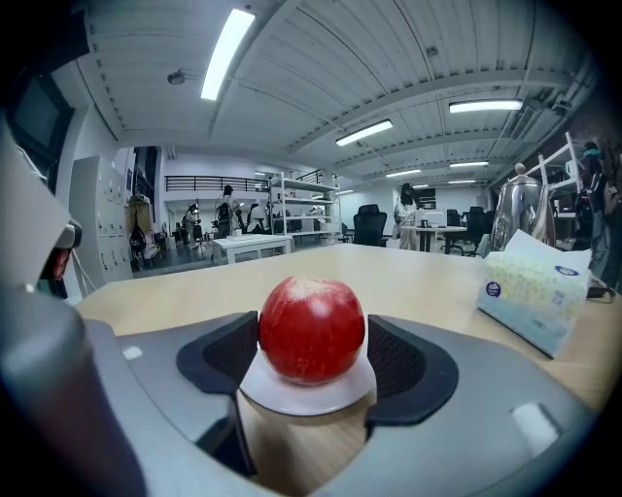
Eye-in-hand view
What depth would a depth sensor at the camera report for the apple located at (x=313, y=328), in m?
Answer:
roughly 0.07 m
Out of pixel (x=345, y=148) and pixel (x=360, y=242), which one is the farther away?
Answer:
pixel (x=345, y=148)
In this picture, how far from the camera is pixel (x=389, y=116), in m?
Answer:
roughly 2.08 m
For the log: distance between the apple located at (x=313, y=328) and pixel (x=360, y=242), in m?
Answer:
roughly 2.18 m
